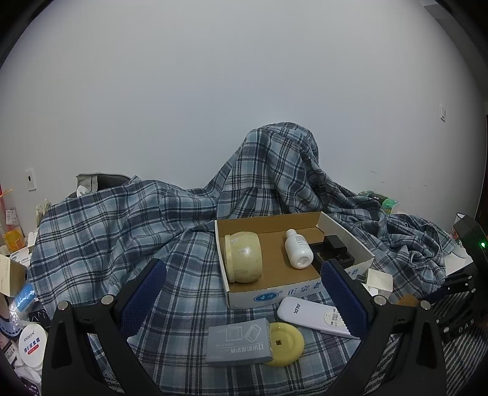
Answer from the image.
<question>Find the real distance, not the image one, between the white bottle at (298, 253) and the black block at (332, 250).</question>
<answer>6.2 cm</answer>
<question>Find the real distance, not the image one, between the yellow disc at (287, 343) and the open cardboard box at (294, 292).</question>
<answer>7.3 cm</answer>
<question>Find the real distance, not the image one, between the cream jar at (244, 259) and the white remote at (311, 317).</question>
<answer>11.3 cm</answer>
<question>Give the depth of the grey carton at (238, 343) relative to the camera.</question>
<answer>14.7 cm</answer>
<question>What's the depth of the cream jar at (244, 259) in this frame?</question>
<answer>22.9 cm</answer>
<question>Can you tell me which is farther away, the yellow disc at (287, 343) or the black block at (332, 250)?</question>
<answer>The black block</answer>
